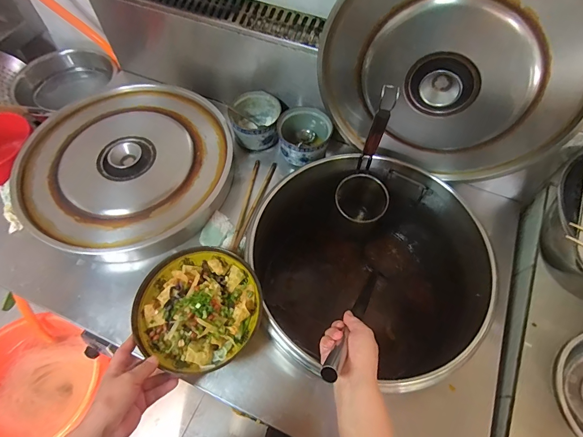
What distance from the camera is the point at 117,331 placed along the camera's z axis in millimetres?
642

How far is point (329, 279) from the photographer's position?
937mm

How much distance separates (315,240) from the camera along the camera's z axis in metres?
0.96

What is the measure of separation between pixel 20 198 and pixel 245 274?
1.716ft

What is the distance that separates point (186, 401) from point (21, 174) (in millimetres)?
962

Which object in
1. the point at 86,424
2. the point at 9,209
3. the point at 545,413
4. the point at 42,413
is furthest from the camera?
the point at 42,413

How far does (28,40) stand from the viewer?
1.19m

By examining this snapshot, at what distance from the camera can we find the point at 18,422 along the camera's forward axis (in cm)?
102.9

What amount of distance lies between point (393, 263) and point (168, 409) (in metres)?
0.98

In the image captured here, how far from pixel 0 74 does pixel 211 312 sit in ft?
3.70

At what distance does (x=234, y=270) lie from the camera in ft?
2.04

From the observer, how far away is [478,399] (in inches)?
22.66

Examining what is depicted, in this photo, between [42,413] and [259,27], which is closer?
[259,27]

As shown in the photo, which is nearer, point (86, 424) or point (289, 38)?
point (86, 424)

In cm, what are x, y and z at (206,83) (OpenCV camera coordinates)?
(-27.8, -44.2, 112.8)

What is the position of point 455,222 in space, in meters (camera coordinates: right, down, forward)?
(0.355, 0.009, 0.747)

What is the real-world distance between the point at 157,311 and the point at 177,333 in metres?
0.06

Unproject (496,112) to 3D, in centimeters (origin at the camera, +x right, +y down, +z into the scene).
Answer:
(40.1, -20.8, 67.4)

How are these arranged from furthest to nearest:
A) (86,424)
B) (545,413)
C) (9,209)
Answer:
1. (9,209)
2. (545,413)
3. (86,424)

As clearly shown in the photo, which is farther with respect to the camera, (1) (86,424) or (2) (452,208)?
(2) (452,208)

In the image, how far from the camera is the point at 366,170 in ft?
2.61

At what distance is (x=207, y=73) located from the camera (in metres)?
1.11

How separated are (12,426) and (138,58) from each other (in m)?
1.16
